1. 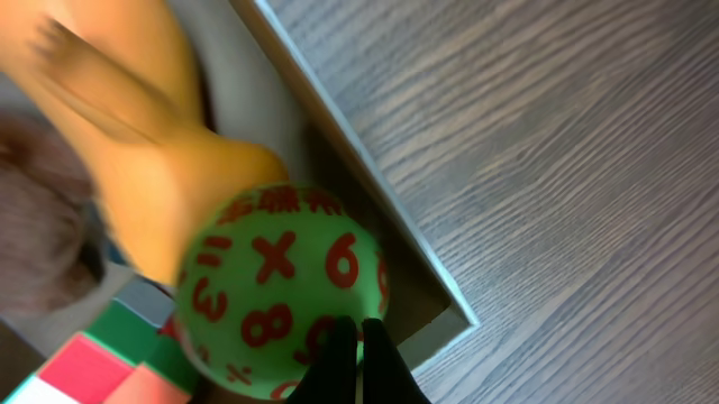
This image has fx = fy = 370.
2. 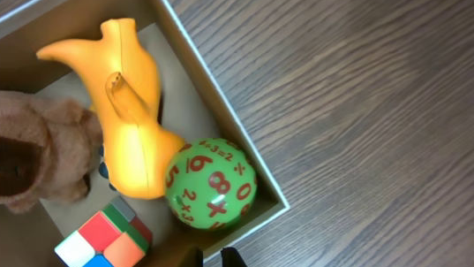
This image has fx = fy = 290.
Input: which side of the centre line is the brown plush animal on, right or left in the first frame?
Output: left
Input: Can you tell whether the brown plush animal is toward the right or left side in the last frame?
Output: left
